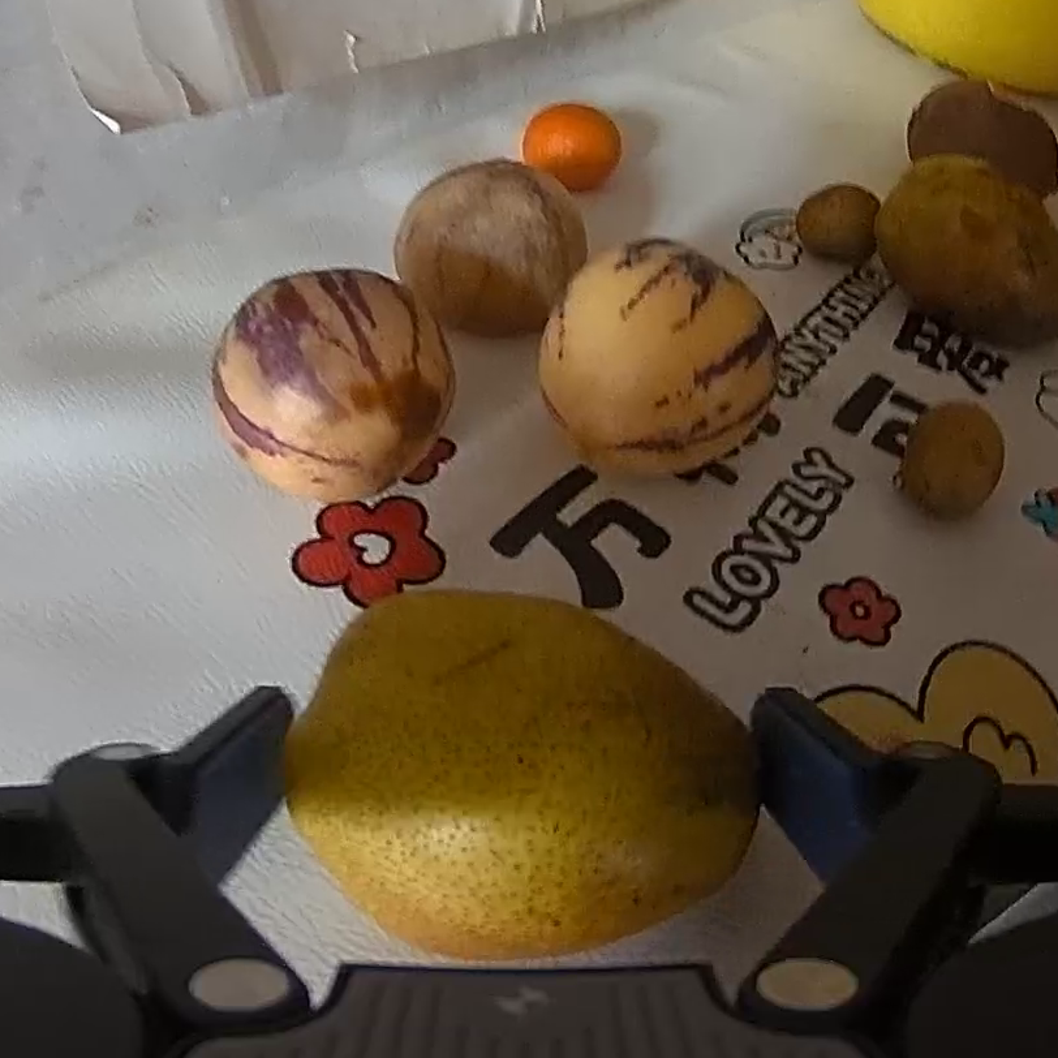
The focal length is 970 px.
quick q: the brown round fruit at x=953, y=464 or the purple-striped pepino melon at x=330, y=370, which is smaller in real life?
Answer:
brown round fruit
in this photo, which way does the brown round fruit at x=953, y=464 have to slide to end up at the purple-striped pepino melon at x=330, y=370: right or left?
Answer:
left
